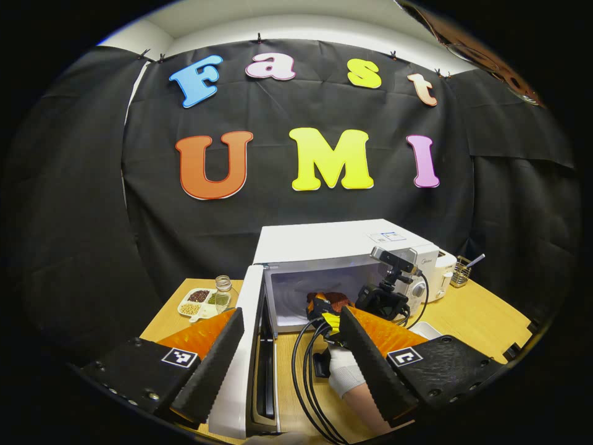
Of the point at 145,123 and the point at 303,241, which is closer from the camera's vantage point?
the point at 303,241

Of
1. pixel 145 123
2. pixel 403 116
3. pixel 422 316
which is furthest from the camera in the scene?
pixel 403 116

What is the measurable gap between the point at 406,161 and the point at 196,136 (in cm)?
87.5

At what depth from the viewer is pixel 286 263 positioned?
322mm

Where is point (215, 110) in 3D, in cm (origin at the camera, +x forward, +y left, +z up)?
(60.2, 31.0, 49.4)

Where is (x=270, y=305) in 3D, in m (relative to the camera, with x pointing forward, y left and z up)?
(0.359, 0.051, -0.188)

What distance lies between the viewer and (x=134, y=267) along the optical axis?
568mm

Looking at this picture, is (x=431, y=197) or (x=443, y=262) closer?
(x=443, y=262)

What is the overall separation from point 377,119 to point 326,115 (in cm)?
24.7

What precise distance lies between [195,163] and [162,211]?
23.5 cm

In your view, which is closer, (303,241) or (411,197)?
(303,241)

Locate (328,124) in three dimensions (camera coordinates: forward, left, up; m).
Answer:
(0.695, -0.130, 0.446)

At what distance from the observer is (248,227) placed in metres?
0.689

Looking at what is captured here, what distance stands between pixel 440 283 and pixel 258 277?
492mm

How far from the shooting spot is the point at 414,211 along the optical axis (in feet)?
2.602

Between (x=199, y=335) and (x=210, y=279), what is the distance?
0.626 m

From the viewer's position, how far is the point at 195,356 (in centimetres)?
6.3

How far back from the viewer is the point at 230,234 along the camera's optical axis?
2.225 feet

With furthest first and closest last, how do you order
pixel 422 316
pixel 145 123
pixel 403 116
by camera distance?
pixel 403 116, pixel 145 123, pixel 422 316

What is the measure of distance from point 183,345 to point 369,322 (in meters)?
0.118

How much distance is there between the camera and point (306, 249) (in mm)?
373

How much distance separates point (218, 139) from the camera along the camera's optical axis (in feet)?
2.062

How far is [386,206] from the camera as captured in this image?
762 mm
